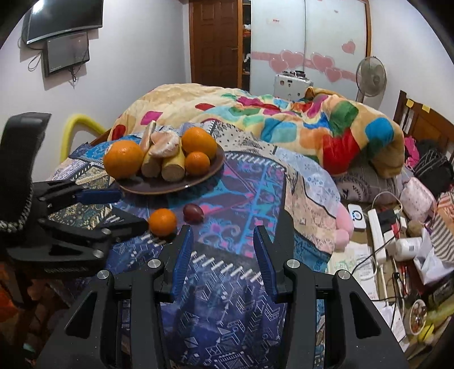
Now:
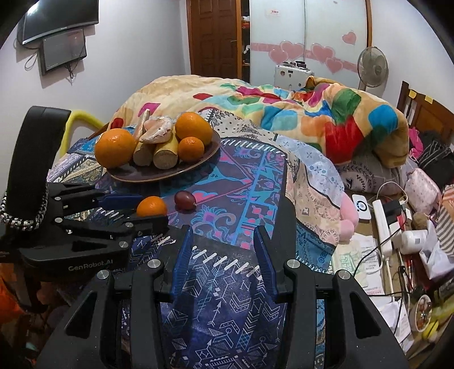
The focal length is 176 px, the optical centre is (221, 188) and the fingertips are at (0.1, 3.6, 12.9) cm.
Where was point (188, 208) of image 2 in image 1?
[197, 220]
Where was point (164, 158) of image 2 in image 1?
[172, 172]
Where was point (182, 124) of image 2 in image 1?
[189, 139]
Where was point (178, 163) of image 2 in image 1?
[185, 176]
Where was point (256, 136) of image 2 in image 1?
[257, 150]
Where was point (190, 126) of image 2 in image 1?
[196, 141]
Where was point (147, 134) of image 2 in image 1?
[155, 148]
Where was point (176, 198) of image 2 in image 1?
[185, 210]
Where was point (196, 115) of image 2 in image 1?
[201, 130]
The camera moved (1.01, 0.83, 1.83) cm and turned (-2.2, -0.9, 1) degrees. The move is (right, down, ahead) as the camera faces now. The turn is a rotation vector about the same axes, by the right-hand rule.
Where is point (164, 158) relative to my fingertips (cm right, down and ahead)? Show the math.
In image 1: (172, 172)
Lens distortion: too large to triangulate
Depth by eye: about 22.8 cm
Right of the camera: about -7.8 cm
Down from the camera: about -4.0 cm
From the fingertips = (right, down, depth) - fingertips = (-7.8, -4.0, 22.8) - (0.1, 3.6, 12.9) = (-7.9, -7.6, 9.9) cm
Would the fingertips close on that exact spot? no
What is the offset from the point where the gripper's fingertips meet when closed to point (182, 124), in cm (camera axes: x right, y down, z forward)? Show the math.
In image 1: (189, 139)
Lens distortion: small
Without the rotation = (189, 139) rotated by (2.2, 0.9, -1) degrees = (191, 132)
Parallax in x = 191 - 182 = 9 px, too small to triangulate
Depth by eye: about 24.5 cm
Right of the camera: about -5.8 cm
Down from the camera: about -9.4 cm
From the fingertips = (right, down, depth) - fingertips = (-5.8, -9.4, 24.5) - (0.1, 3.6, 12.9) = (-5.9, -13.0, 11.6) cm
Would the fingertips close on that exact spot? no
